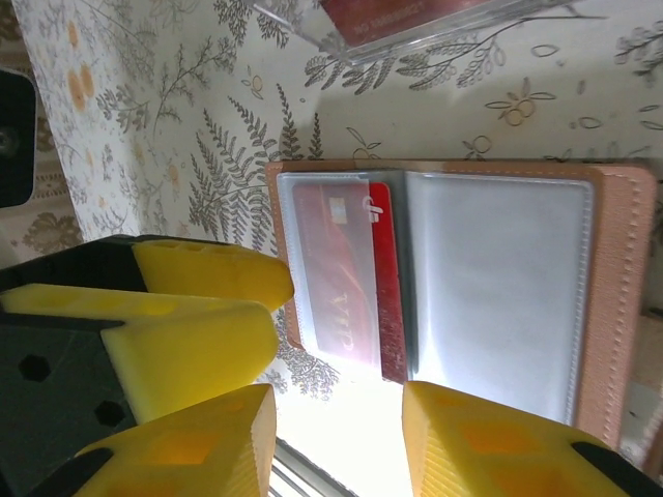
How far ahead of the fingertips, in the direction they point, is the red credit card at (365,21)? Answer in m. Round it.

The red credit card at (365,21) is 0.08 m ahead.

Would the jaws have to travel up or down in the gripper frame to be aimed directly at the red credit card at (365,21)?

To aim directly at the red credit card at (365,21), the end effector must shift, in its own frame, up.

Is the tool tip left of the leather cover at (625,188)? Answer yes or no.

Yes.

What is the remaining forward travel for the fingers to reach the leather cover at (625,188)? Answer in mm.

The leather cover at (625,188): 24 mm.

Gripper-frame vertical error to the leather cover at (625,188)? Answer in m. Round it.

The TCP, moving up or down in the tool frame to center on the leather cover at (625,188), needs to go 0.04 m up.

